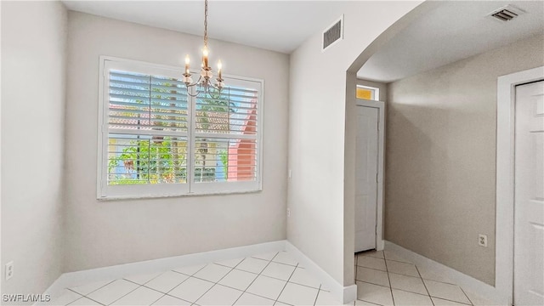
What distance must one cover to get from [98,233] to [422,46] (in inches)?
152

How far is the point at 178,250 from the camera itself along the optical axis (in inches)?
111

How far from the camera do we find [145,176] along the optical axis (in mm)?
2670

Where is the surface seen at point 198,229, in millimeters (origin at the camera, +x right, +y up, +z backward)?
(-884, -914, -2924)

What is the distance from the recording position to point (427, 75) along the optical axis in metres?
3.15

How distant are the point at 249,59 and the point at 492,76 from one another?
2661 millimetres

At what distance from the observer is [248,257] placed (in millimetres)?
3137

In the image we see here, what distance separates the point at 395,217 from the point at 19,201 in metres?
4.03

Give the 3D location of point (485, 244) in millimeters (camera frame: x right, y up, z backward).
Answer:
(2183, -933, -2484)

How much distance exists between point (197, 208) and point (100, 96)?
158 cm

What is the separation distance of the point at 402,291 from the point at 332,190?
1.23m

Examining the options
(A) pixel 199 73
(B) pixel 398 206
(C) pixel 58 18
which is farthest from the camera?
(B) pixel 398 206

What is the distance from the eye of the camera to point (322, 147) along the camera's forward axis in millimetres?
2625

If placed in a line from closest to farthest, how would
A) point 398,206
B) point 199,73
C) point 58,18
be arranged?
point 58,18
point 199,73
point 398,206

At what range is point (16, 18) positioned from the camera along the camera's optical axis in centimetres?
168

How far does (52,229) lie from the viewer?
2.19m

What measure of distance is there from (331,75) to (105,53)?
2342 mm

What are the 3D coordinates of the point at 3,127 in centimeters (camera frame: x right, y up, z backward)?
(-175, 17, -159)

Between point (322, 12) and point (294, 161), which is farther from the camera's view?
point (294, 161)

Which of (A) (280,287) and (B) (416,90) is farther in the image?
(B) (416,90)

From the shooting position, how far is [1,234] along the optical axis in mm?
1581

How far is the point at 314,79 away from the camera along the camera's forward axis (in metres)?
2.79
